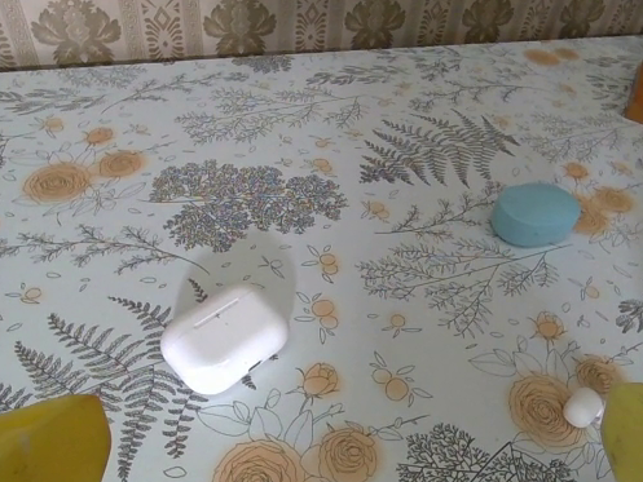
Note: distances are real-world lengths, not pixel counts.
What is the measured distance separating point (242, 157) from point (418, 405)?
219 millimetres

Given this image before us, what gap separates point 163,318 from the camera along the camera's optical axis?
10.80 inches

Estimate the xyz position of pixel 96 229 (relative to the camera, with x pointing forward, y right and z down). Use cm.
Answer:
(31.4, -13.8, -0.7)

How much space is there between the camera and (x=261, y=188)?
1.164 ft

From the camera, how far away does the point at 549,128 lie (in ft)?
1.469

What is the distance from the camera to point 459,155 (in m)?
0.404

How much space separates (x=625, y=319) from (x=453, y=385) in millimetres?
127

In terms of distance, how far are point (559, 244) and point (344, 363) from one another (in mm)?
182

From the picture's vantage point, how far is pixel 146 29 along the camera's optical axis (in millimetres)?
457

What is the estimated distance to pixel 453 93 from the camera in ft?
1.559

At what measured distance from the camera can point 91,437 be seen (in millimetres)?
90

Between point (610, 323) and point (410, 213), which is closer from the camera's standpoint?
point (610, 323)

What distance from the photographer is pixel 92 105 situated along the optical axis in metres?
0.405

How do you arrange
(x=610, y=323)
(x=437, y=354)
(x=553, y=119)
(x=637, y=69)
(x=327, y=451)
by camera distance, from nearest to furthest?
(x=327, y=451), (x=437, y=354), (x=610, y=323), (x=553, y=119), (x=637, y=69)

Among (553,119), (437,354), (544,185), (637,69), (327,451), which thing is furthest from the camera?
(637,69)

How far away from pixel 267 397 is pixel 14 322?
5.38 inches

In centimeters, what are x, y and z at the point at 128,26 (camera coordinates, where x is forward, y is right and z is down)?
(45.1, -17.2, -19.2)

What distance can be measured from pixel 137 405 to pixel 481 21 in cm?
53.4

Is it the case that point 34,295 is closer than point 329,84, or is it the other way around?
point 34,295

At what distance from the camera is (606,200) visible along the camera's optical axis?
380 millimetres

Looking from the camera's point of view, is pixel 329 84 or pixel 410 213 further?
pixel 329 84

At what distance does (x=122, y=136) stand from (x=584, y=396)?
1.144 feet

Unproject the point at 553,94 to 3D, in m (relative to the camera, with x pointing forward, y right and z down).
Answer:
(0.493, 0.234, -0.147)
